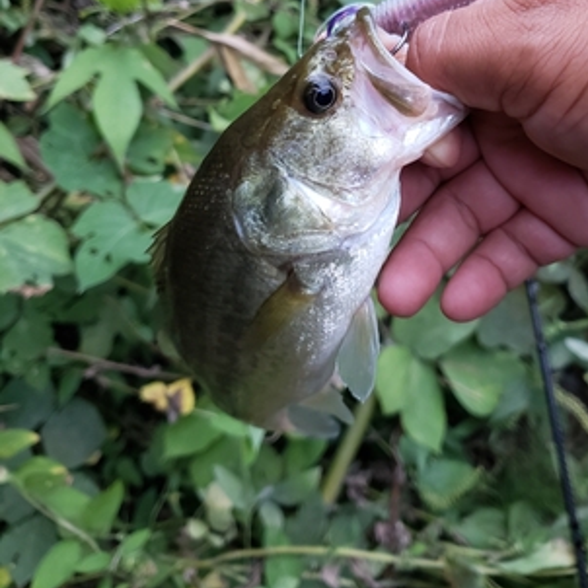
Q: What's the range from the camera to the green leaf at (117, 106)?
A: 57.7 cm
